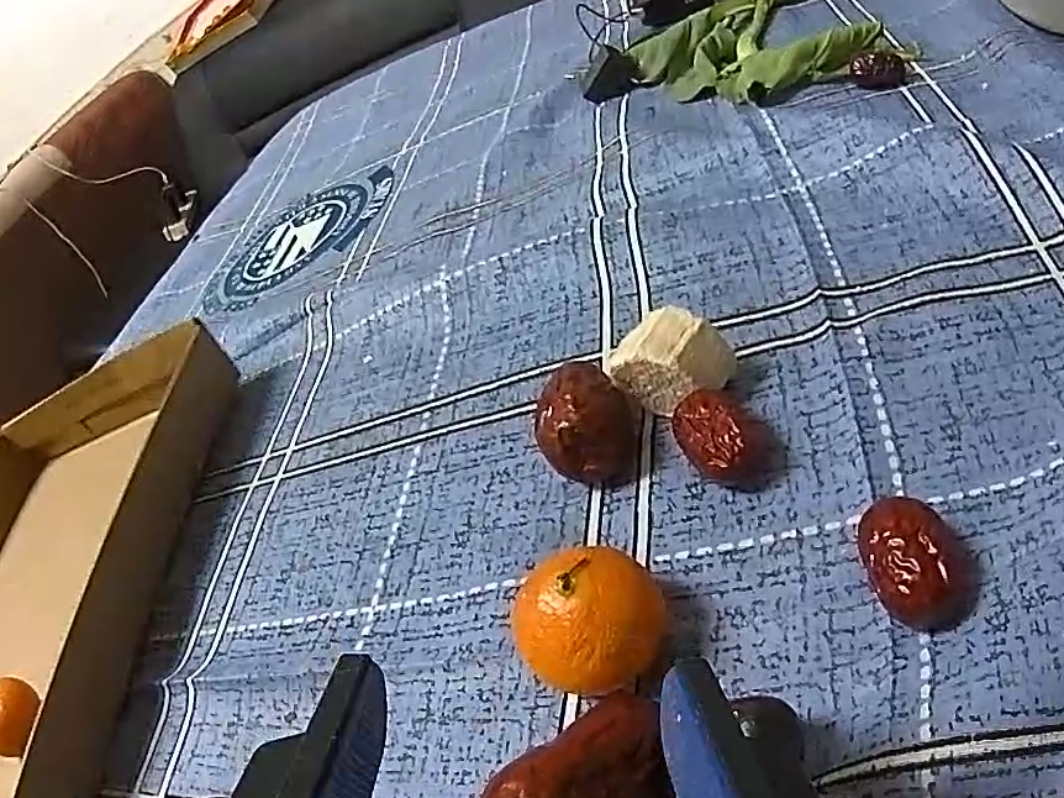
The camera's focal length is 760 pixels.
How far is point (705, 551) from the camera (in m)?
0.191
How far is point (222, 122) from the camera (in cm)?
151.9
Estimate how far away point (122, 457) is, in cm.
38.9
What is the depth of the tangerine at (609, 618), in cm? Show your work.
Physical size ≈ 3.7 cm
Edges: (510, 631), (670, 611)
Apparent size = √((670 − 510)² + (631 − 611)²) = 161 px
Depth = focal length × physical size / apparent size = 760 × 3.7 / 161 = 17.5 cm
